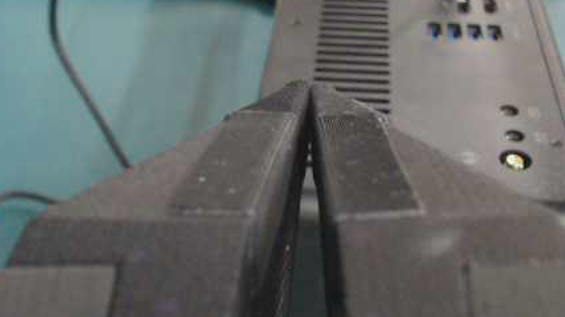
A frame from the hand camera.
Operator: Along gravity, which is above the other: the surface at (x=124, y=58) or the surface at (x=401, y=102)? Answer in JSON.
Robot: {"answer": "surface at (x=401, y=102)"}
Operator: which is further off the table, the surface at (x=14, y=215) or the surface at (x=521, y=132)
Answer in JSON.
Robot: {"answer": "surface at (x=521, y=132)"}
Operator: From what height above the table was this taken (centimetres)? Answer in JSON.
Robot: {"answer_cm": 36.4}
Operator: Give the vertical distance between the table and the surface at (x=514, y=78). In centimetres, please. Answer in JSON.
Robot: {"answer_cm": 19.2}
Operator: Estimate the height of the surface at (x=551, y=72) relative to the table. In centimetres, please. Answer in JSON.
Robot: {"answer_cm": 19.3}
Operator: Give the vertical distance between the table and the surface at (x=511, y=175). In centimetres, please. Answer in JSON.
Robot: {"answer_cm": 19.1}
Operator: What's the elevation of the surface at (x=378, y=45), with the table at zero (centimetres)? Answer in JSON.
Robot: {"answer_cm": 19.2}
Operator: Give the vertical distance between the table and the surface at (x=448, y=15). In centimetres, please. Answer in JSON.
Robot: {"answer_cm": 19.2}
